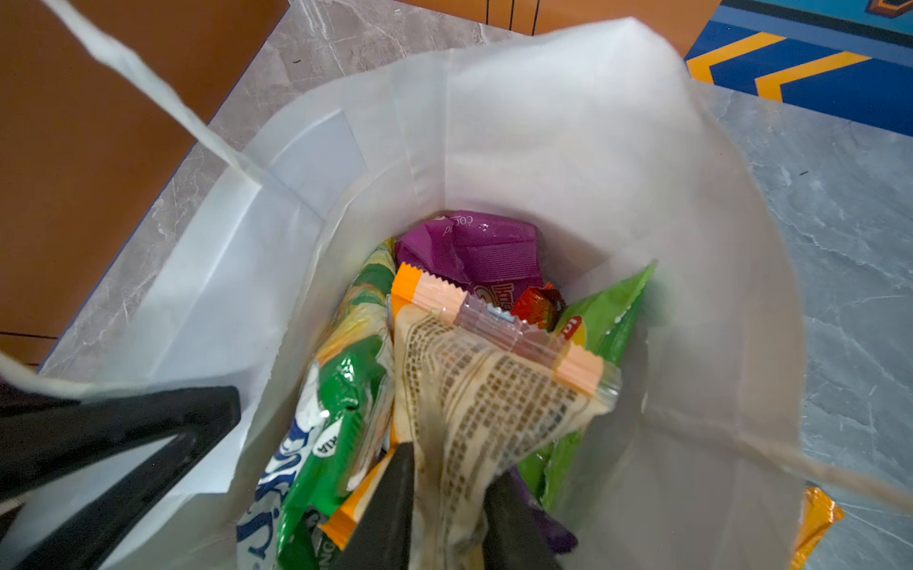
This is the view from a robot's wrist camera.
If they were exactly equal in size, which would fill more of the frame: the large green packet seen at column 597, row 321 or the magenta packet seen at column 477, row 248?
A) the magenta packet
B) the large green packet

B) the large green packet

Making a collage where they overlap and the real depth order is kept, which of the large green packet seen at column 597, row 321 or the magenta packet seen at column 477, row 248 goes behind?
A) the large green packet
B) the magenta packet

B) the magenta packet

